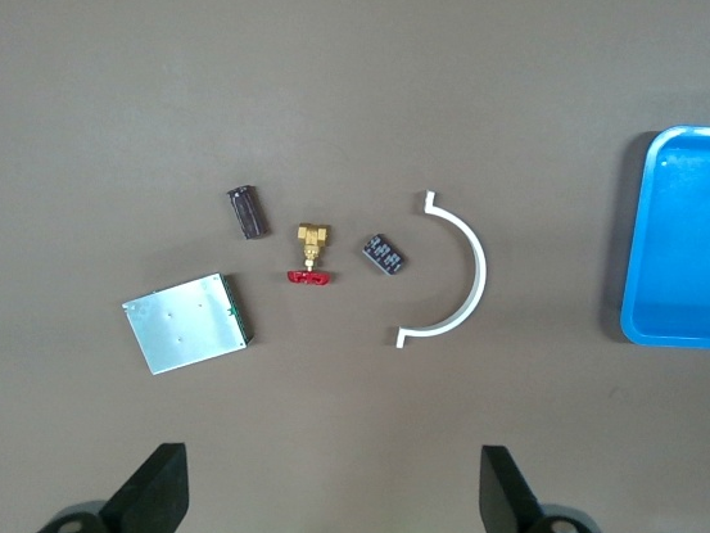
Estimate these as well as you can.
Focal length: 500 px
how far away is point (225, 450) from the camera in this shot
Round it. 68 centimeters
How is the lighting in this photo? Soft and fairly even, with gentle shadows.
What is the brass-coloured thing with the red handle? It looks like a small brass valve with a red handwheel.
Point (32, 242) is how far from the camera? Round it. 64 centimeters
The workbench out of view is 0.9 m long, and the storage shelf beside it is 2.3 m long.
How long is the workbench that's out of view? The workbench is 0.9 m long.
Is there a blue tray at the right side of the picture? Yes, a blue tray is partly visible at the right edge.
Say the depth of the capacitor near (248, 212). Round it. 60 centimeters
